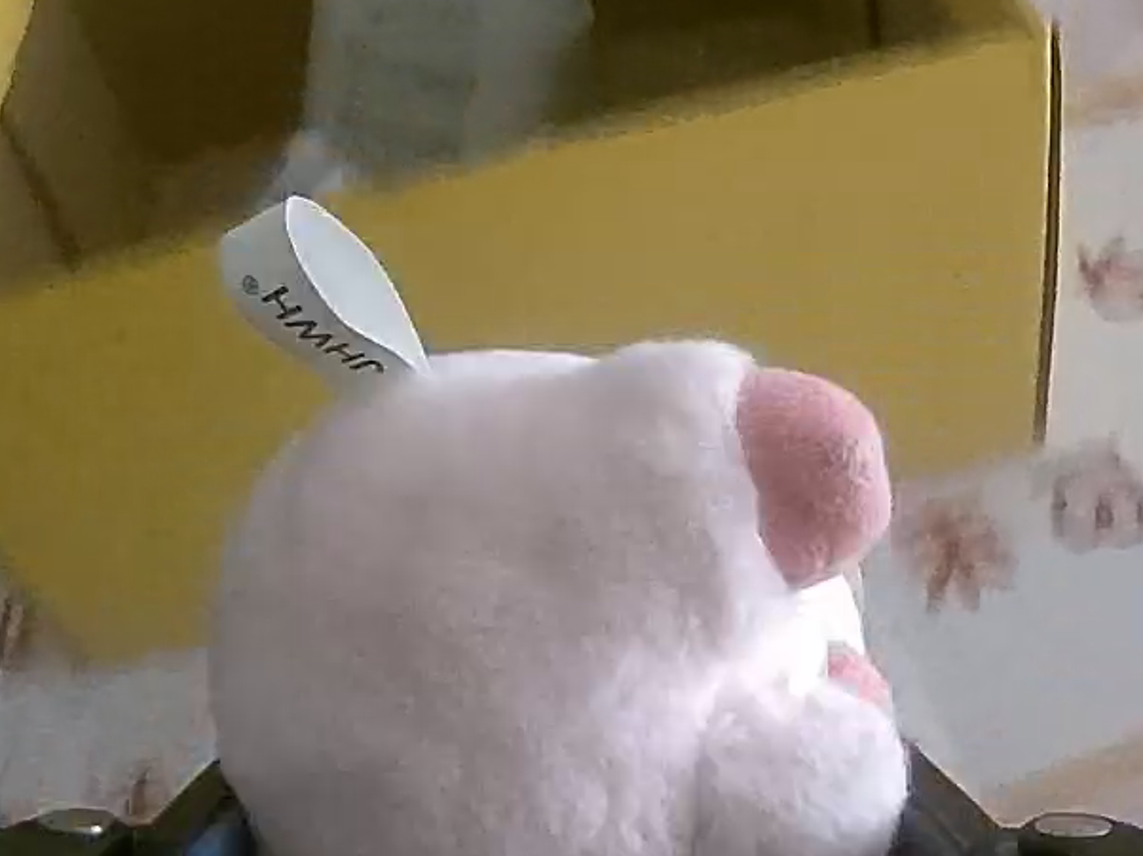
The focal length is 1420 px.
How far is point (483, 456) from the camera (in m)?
0.11
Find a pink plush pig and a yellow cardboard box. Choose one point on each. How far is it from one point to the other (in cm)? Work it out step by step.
Pink plush pig: at (557, 739), depth ≈ 10.5 cm
Yellow cardboard box: at (809, 148), depth ≈ 24.5 cm
Difference across the image ≈ 8.5 cm
Depth difference = 24.5 - 10.5 = 14.0 cm
Straight-line distance = √(difference across the image² + depth difference²) = √(8.5² + 14.0²) = 16.4 cm
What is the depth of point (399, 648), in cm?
10.7
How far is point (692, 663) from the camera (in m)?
0.11
